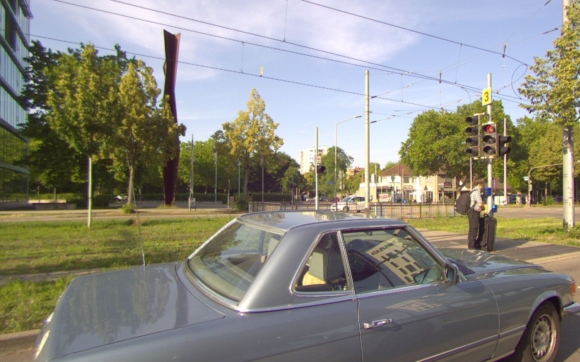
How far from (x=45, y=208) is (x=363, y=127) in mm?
26167

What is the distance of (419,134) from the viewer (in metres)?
53.1

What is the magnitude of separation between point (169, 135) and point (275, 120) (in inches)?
374

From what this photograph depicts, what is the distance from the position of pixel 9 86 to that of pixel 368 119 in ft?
114

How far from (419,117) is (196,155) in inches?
1482

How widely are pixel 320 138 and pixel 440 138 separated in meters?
39.9

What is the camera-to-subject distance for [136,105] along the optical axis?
2572 centimetres

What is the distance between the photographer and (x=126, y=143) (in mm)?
29364

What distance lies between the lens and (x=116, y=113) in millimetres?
14229

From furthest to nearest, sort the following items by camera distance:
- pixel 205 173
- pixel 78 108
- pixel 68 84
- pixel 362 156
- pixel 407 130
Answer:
pixel 205 173
pixel 407 130
pixel 362 156
pixel 68 84
pixel 78 108

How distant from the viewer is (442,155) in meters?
58.4

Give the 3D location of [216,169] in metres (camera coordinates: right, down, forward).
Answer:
(-12.73, -1.91, 62.23)

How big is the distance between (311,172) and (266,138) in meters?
14.6

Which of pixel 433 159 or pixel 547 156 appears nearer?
pixel 547 156

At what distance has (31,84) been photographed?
1294 inches

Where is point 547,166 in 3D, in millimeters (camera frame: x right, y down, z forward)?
(38646, -2025, 50595)

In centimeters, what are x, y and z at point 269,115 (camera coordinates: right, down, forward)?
(-194, -601, 3379)

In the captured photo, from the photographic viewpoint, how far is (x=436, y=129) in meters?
55.3

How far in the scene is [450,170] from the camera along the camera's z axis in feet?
188

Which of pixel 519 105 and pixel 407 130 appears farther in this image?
pixel 407 130

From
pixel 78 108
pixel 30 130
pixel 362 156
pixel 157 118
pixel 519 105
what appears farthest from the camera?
pixel 30 130

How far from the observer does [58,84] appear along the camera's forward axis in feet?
44.0

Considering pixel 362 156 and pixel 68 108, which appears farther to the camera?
pixel 362 156
